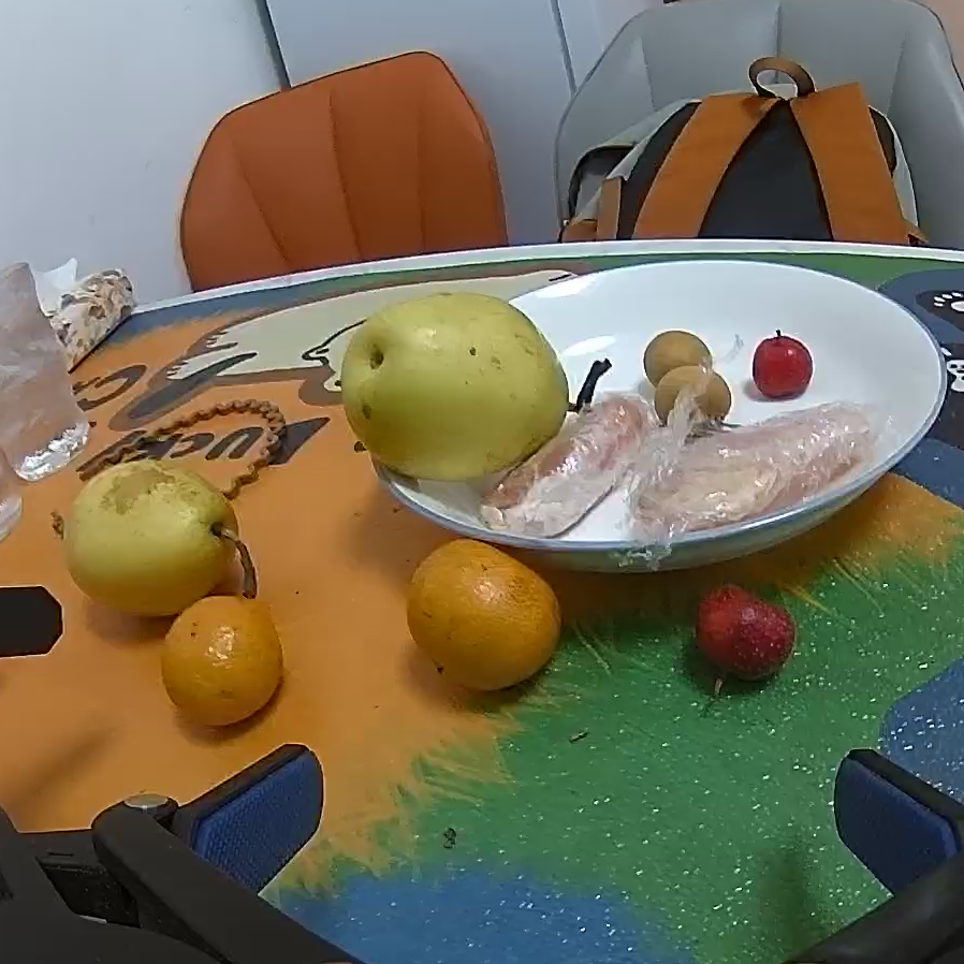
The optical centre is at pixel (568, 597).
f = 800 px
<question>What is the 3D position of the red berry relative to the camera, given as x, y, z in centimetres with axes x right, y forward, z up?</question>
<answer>(4.4, 20.2, -1.8)</answer>
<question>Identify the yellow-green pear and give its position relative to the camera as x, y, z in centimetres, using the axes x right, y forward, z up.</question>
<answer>(-3.7, 23.5, 4.8)</answer>
